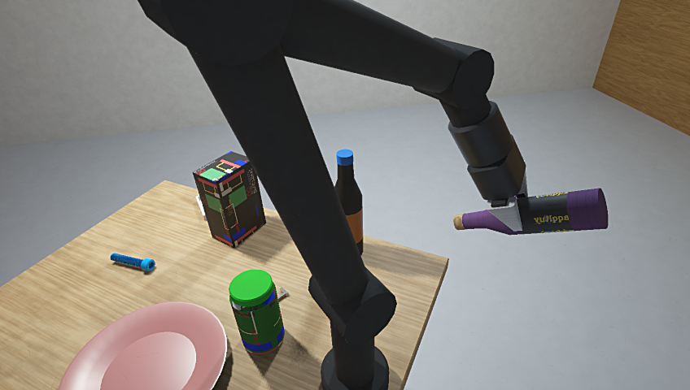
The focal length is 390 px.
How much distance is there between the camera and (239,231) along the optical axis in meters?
0.84

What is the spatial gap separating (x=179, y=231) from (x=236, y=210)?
0.598 ft

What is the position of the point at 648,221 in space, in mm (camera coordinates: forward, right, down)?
(2076, 1604, 140)

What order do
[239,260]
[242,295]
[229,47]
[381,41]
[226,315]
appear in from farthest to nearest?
[239,260], [226,315], [242,295], [381,41], [229,47]

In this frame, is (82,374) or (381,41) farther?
(82,374)

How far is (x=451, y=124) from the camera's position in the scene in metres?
0.57

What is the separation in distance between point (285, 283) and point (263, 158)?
0.50m

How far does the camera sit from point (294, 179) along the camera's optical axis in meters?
0.32

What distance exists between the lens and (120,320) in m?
0.68

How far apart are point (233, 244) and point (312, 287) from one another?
0.41 m

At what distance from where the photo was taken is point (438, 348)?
59.39 inches

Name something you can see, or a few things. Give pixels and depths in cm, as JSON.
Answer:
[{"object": "bottle", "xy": [546, 214], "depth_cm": 59.6}, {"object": "jar", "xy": [256, 311], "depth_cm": 57.1}, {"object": "box", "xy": [230, 198], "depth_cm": 79.5}, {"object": "bolt", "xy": [134, 262], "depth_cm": 79.9}]

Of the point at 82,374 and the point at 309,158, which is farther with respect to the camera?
the point at 82,374

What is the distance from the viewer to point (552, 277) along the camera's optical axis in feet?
5.85

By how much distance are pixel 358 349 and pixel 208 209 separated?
18.56 inches

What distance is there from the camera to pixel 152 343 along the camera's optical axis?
654mm

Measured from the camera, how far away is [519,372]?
55.81 inches

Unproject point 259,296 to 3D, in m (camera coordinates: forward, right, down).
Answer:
(0.565, -0.122, 0.146)
